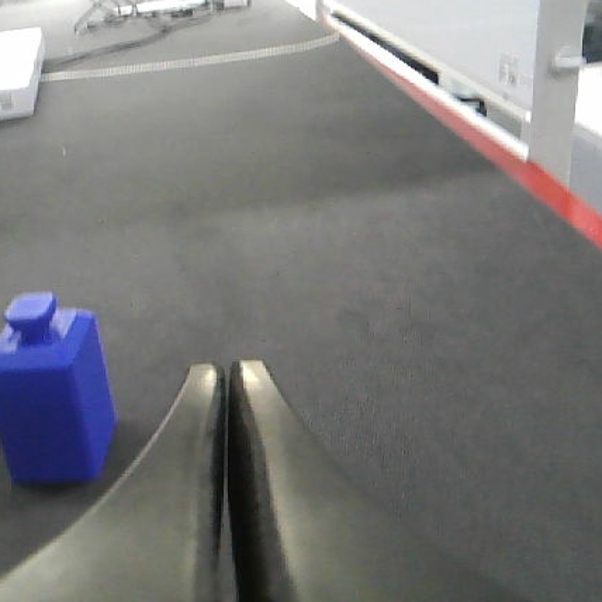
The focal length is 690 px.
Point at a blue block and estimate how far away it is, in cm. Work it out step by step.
Pixel: (44, 377)
Opposite edges: (27, 295), (65, 479)
Size in the image = √((65 − 27)² + (479 − 295)²) = 188 px
Physical size ≈ 9.4 cm
Distance = focal length × physical size / size in the image = 690 × 9.4 / 188 = 34.5 cm
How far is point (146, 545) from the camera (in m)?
0.071
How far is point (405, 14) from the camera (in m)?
1.076
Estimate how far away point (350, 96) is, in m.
0.953
